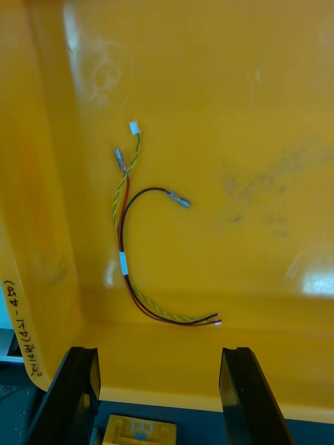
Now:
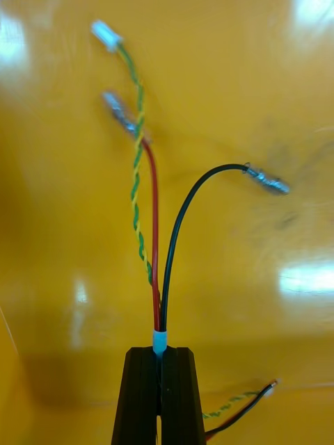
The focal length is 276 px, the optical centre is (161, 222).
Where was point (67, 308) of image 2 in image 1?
[106, 260]
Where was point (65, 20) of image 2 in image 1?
[119, 119]
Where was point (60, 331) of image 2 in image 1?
[101, 273]
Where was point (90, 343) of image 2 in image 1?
[117, 283]
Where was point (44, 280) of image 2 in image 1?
[96, 243]
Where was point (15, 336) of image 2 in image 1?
[77, 274]
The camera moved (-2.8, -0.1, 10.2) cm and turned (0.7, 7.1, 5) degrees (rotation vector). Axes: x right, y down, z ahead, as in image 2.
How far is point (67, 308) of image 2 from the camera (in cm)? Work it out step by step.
Match in image 1: (106, 260)
Lens distortion: small
Without the rotation = (106, 260) rotated by (-0.7, -7.1, -5) degrees = (73, 271)
Parallax in y = 271 - 308 = -37 px
Pixels from centre = 271 - 222 = 49 px
Depth = (focal length × move down - pixels from centre × move ahead) / parallax = (276 × (-0.1) - 49 × 10.2) / (-37) = (-27.6 - 499.8) / (-37) = -527.4 / (-37) = 14.3 cm
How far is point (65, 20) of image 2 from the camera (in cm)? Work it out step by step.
Match in image 1: (119, 119)
Lens distortion: too large to triangulate
Estimated depth ≈ 9.0 cm
